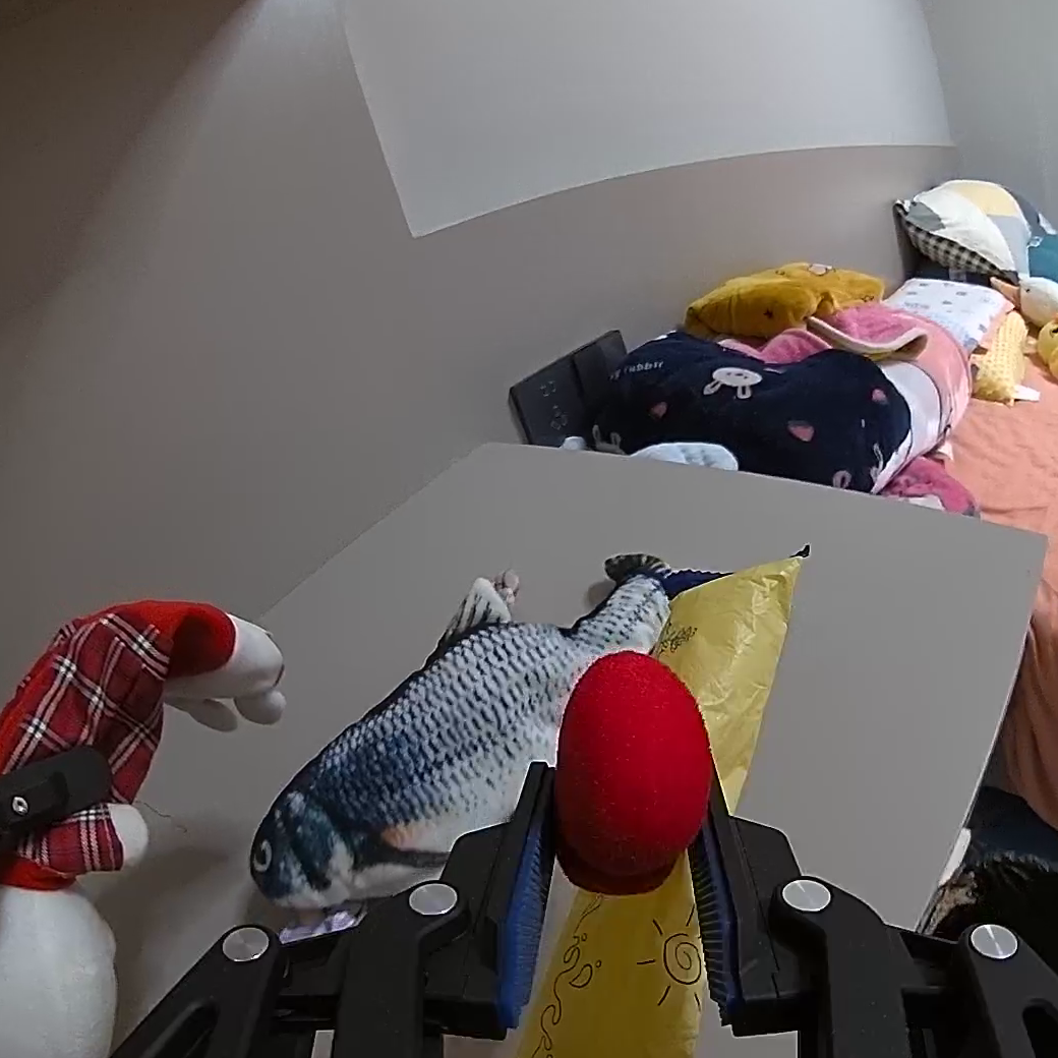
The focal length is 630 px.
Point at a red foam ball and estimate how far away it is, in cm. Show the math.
Location: (634, 746)
Edges: (557, 765), (711, 783)
Span in pixels = √((711 − 557)² + (783 − 765)²) = 155 px
Actual span ≈ 2.5 cm
Distance from the camera = focal length × actual span ÷ span in pixels = 630 × 2.5 ÷ 155 = 10.2 cm
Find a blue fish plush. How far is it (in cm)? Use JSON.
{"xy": [430, 768], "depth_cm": 22.9}
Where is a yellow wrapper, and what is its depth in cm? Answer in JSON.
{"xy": [611, 1025], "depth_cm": 10.7}
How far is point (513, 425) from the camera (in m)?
0.61
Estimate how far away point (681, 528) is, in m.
0.39
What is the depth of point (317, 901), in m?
0.21
